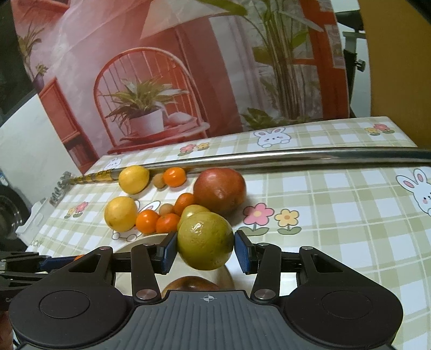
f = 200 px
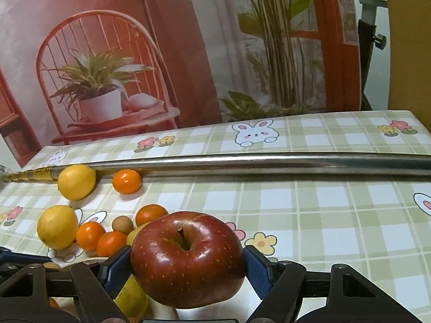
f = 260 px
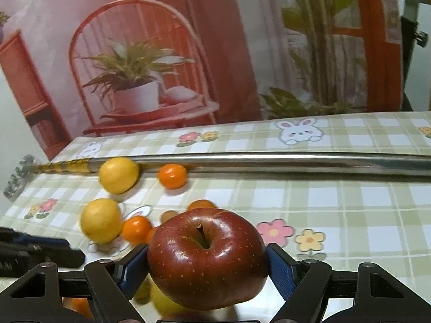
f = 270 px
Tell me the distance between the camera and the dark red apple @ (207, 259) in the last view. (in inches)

roughly 4.5 in

